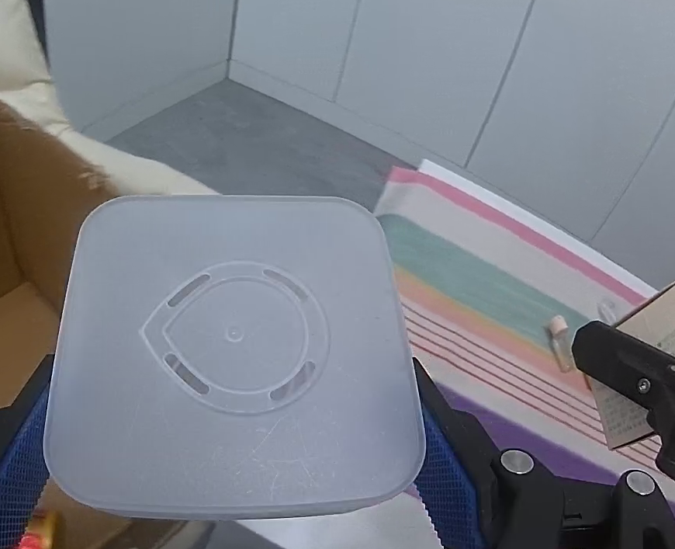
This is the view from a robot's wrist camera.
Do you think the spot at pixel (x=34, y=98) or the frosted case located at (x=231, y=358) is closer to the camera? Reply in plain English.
The frosted case located at (x=231, y=358), I think.
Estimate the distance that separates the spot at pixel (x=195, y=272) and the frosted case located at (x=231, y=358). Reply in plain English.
Somewhere around 0.023 m.
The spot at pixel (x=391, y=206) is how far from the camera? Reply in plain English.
0.597 m.
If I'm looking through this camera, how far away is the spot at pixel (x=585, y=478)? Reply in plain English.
0.404 m.
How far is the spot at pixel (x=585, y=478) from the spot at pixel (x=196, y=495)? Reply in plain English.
It comes to 0.459 m.
